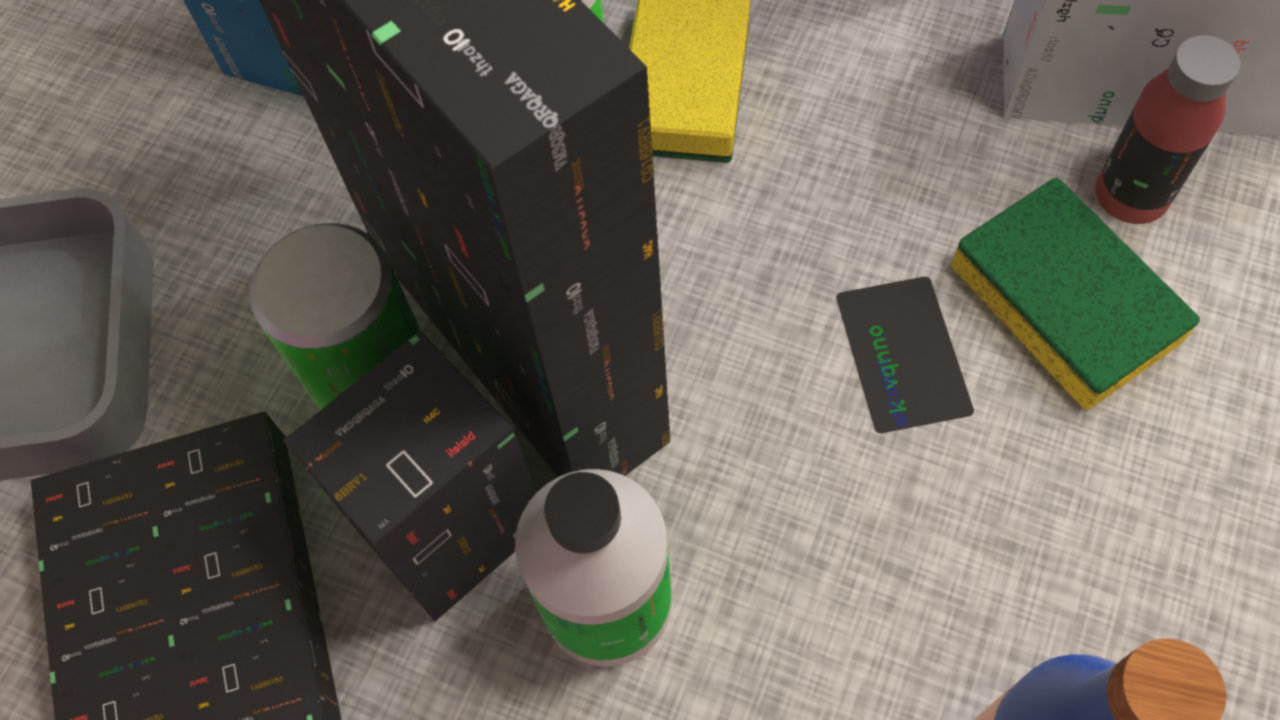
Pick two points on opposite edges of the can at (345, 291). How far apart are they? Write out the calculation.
True span ≈ 6.4 cm
Opposite edges: (273, 343), (389, 261)
Span in the image = √((389 - 273)² + (343 - 261)²) = 142 px
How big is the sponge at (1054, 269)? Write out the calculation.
True span ≈ 11.3 cm
Opposite edges: (1001, 212), (1146, 368)
Span in the image = √((1146 - 1001)² + (368 - 212)²) = 213 px
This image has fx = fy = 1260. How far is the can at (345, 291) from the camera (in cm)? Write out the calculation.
Depth = focal length · true span / span in the image = 1260 · 6.4 / 142 = 56.8 cm
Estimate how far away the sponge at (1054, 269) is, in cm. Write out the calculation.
Depth = focal length · true span / span in the image = 1260 · 11.3 / 213 = 66.8 cm
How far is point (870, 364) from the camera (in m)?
0.679
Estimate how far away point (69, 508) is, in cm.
62.8
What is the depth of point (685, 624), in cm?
62.4
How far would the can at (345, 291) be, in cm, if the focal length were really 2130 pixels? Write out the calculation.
Depth = focal length · true span / span in the image = 2130 · 6.4 / 142 = 96.0 cm
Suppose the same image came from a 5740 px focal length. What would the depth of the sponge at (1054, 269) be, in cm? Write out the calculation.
Depth = focal length · true span / span in the image = 5740 · 11.3 / 213 = 304.5 cm
